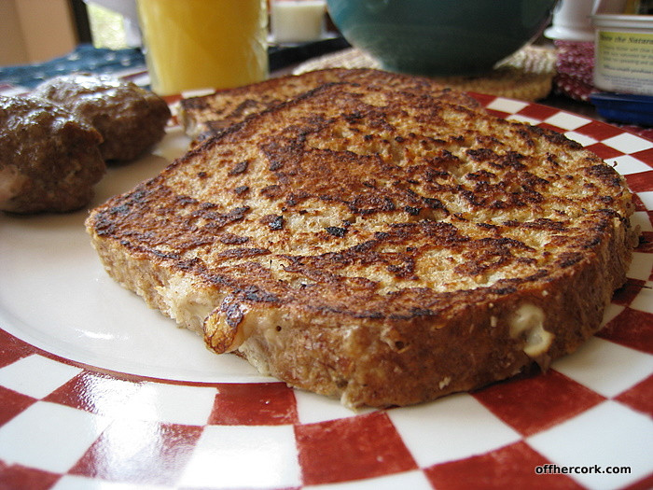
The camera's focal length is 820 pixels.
Which sits further from the lens, the browned sausage patty at <112, 111> or the food on plate at <377, 242>? -> The browned sausage patty
